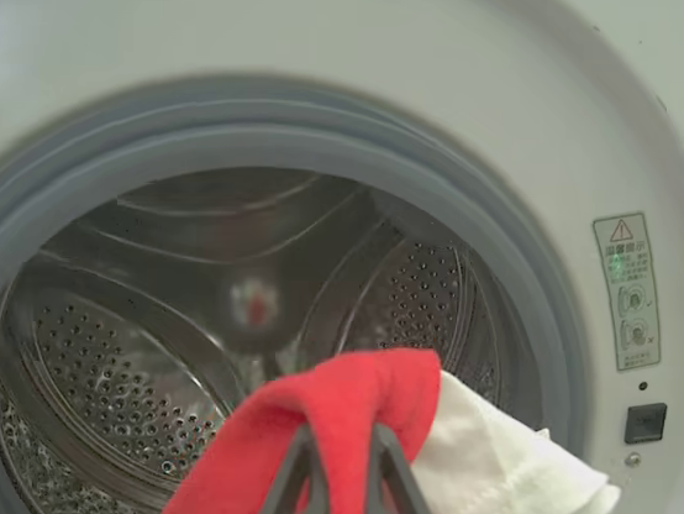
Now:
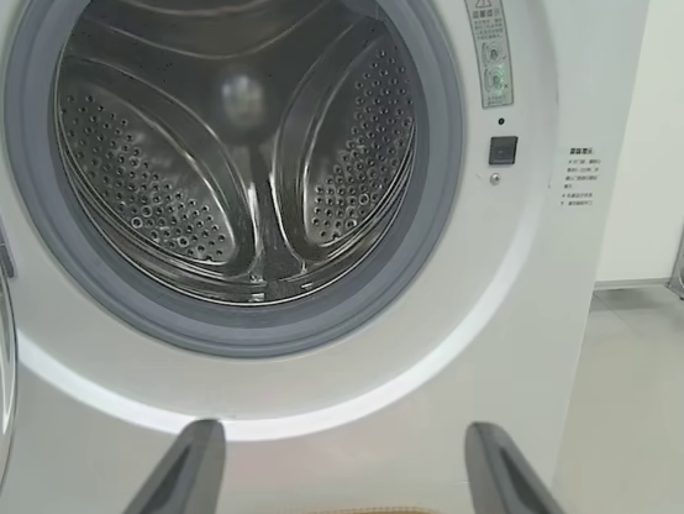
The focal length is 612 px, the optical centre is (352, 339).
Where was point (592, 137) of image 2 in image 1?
out of view
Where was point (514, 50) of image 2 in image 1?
[663, 293]
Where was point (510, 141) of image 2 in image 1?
[655, 411]
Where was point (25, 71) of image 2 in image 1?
out of view
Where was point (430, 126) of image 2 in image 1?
[542, 401]
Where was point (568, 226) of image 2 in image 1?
out of view
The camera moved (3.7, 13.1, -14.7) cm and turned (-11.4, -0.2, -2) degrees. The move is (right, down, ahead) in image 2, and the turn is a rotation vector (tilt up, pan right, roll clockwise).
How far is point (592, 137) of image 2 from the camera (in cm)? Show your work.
Match in image 1: out of view, so can't triangulate
Depth ≈ 45.2 cm
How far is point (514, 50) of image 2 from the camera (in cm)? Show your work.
Match in image 1: (663, 293)
Lens distortion: small
Corrected for the turn = (663, 293) rotated by (11.4, 0.2, 2) degrees = (680, 178)
Shift in x = 680 - 514 = 166 px
Pixels from centre = 680 - 352 = 328 px
Depth = (focal length · move right - pixels from centre · move ahead) / shift = (612 · 3.7 - 328 · (-14.7)) / 166 = (2264.4 - (-4821.6)) / 166 = 7086 / 166 = 42.7 cm
